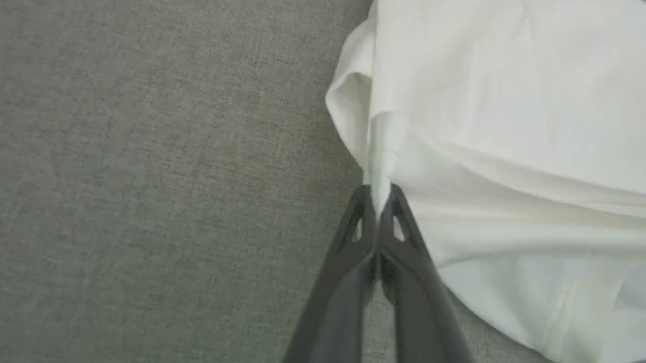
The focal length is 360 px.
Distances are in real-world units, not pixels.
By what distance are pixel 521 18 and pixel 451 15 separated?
5.5 centimetres

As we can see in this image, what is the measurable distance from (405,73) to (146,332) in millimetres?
154

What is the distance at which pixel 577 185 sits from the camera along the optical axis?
16.8 cm

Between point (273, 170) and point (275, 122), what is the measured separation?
23 mm

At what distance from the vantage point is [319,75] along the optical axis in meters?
0.178

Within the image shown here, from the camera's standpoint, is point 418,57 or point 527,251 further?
point 418,57

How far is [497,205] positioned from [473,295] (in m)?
0.042

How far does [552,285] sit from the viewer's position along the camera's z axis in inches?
6.37

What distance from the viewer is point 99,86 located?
158 mm

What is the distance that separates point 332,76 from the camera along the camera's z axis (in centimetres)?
17.8

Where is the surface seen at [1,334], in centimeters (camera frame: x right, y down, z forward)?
(-10.5, 5.0, 12.6)

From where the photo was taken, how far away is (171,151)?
0.154m

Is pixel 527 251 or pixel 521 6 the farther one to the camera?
pixel 521 6

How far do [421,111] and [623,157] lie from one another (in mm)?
132

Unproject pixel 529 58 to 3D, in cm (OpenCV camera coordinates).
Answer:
(12.6, -7.6, 20.6)

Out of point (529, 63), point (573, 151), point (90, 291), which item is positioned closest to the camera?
point (90, 291)

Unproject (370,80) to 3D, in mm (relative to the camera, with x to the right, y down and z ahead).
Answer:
(22, -47, 164)

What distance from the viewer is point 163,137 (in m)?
0.155

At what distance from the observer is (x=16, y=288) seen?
0.430ft

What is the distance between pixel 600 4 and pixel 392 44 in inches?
7.49

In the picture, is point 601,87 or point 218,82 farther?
point 601,87

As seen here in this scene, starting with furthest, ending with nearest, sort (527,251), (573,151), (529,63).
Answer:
(529,63), (573,151), (527,251)

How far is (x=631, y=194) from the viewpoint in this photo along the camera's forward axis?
0.582ft
